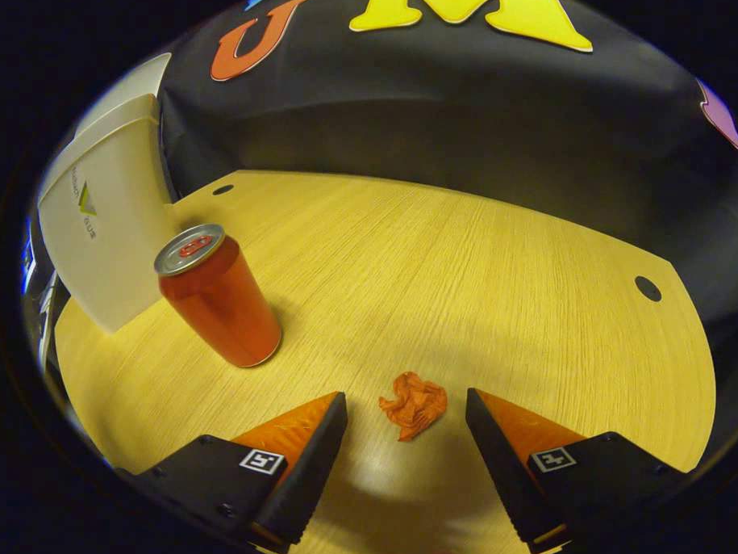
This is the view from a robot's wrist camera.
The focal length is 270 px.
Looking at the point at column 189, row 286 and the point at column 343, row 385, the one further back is the point at column 343, row 385.
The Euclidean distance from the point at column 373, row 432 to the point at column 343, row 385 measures 4.3 centimeters.
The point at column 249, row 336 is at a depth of 15.4 centimeters.
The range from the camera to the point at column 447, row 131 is 30.9 centimeters.
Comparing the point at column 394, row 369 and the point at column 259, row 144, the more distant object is the point at column 259, row 144.
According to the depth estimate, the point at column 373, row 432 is 13.5 centimeters from the camera.
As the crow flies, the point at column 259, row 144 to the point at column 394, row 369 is 58.4 centimeters.
